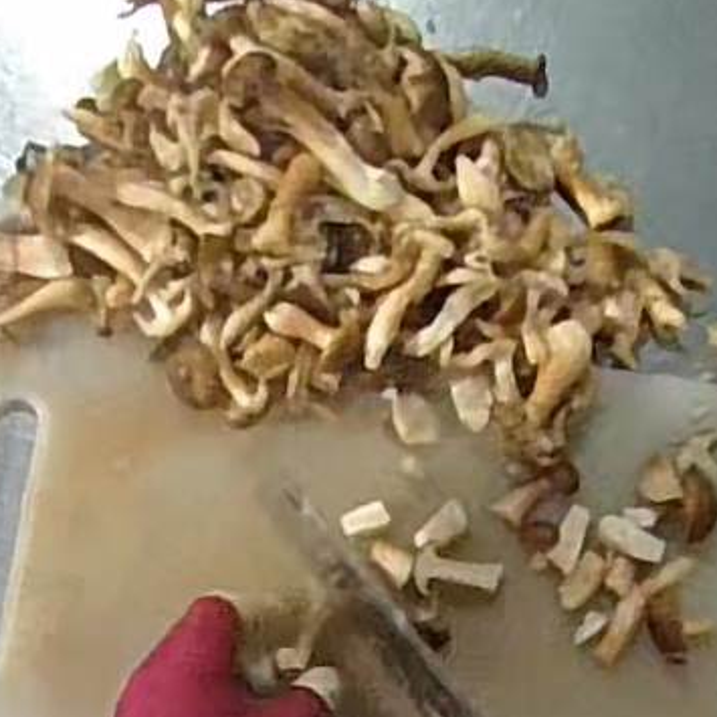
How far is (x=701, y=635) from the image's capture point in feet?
1.753

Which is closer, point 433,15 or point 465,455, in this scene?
point 465,455

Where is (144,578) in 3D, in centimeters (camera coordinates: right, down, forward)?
(-10.3, 10.6, 54.6)

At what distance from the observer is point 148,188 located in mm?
545

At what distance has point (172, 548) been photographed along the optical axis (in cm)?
54.9

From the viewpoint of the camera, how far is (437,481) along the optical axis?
0.548m

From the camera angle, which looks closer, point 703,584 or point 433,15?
point 703,584

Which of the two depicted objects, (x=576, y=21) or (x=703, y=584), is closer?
(x=703, y=584)

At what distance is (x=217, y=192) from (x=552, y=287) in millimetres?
162

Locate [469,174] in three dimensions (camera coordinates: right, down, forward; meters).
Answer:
(0.052, -0.085, 0.558)

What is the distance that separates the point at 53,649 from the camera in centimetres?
53.6

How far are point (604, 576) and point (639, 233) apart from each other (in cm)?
17.1

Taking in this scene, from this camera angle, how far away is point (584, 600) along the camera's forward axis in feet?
1.769

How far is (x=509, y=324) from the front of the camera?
21.39 inches

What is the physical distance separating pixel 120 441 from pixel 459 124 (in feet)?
0.730

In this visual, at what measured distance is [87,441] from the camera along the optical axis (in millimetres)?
549

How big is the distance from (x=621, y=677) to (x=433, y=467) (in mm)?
130

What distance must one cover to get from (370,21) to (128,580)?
0.295m

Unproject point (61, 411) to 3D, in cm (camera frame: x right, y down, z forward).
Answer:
(-14.3, 2.5, 55.4)

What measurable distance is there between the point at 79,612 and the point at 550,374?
24.8 centimetres

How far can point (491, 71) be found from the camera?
596 mm
